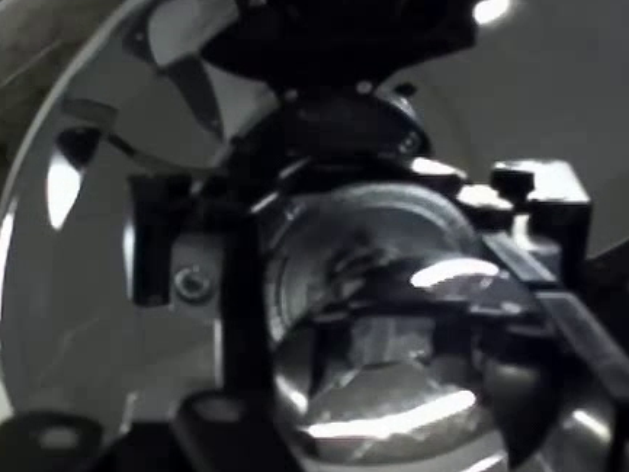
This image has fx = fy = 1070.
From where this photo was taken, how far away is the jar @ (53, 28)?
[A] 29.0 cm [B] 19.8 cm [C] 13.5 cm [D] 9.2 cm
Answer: A
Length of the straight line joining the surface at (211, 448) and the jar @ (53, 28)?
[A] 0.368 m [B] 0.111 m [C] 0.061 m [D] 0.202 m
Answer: D
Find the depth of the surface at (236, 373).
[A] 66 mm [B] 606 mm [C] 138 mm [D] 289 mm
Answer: C
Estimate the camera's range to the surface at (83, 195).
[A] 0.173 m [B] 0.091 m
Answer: A
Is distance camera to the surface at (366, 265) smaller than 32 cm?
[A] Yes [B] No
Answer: A
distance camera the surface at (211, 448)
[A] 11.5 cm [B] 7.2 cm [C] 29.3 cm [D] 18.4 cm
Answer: A
